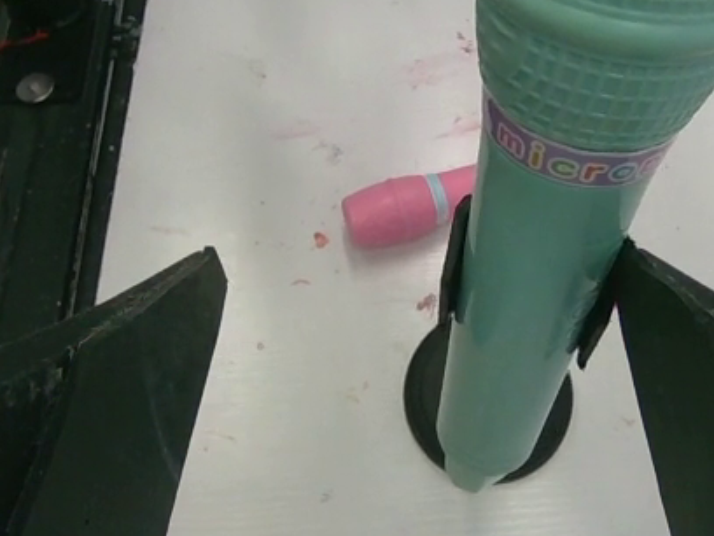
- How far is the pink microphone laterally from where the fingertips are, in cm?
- 2.4 centimetres left
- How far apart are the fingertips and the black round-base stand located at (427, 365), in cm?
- 31.7 centimetres
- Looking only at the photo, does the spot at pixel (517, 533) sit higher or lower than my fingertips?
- lower
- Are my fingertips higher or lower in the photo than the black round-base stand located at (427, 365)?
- higher
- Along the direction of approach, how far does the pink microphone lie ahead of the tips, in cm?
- 20.9 centimetres
